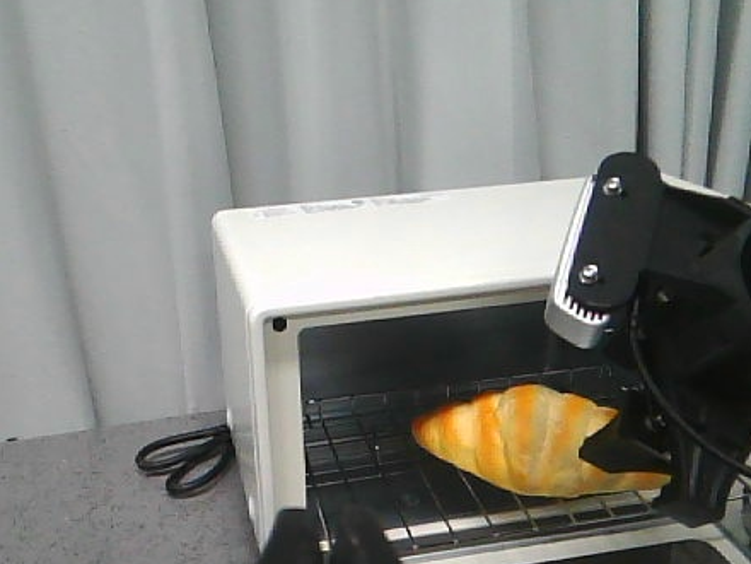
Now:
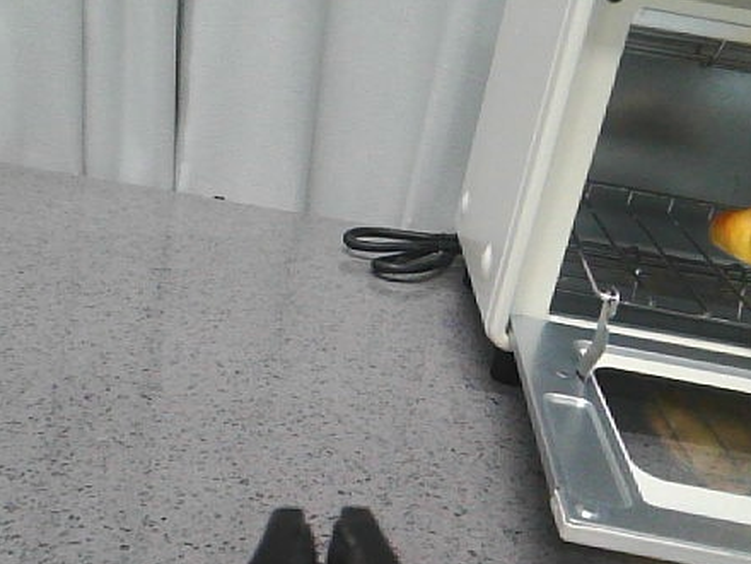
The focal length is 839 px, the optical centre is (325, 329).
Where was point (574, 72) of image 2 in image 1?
[266, 386]
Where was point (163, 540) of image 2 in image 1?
out of view
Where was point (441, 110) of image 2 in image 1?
[191, 312]
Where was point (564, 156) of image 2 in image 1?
[280, 442]
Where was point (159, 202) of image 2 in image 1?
out of view
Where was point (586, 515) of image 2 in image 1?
out of view
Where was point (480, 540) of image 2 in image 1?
out of view
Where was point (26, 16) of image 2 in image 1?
out of view
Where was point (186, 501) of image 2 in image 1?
out of view
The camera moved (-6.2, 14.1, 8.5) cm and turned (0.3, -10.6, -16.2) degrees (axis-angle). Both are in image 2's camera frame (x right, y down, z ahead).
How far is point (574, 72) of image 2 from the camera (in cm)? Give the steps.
Match in image 1: (266, 386)
Lens distortion: small
Without the rotation = (266, 386) rotated by (-0.3, 10.6, 16.2) degrees = (405, 394)
Disparity in y = 394 - 72 = 322 px
Pixels from centre = 394 - 329 = 65 px
Depth = (focal length · move down - pixels from centre · move ahead) / disparity = (839 · 14.1 - 65 · 8.5) / 322 = (11829.9 - 552.5) / 322 = 11277.4 / 322 = 35.0 cm
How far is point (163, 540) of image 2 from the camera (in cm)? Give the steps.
Match in image 1: out of view, so can't triangulate
Estimated depth ≈ 27.7 cm
